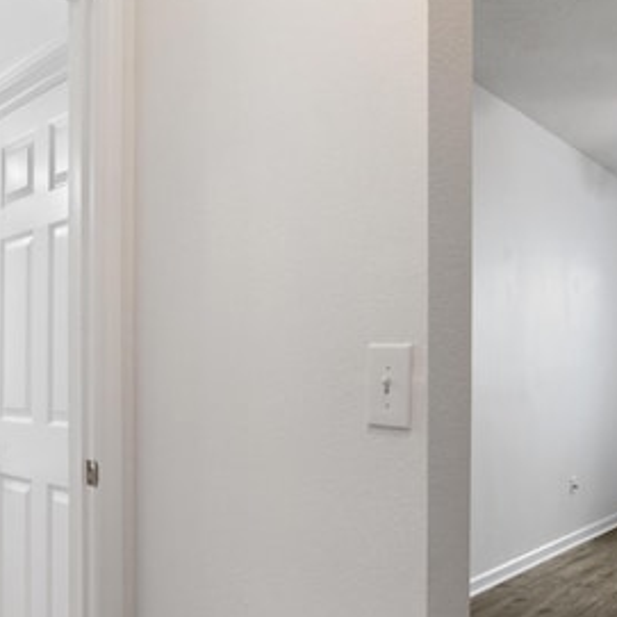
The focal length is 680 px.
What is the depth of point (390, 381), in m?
1.045
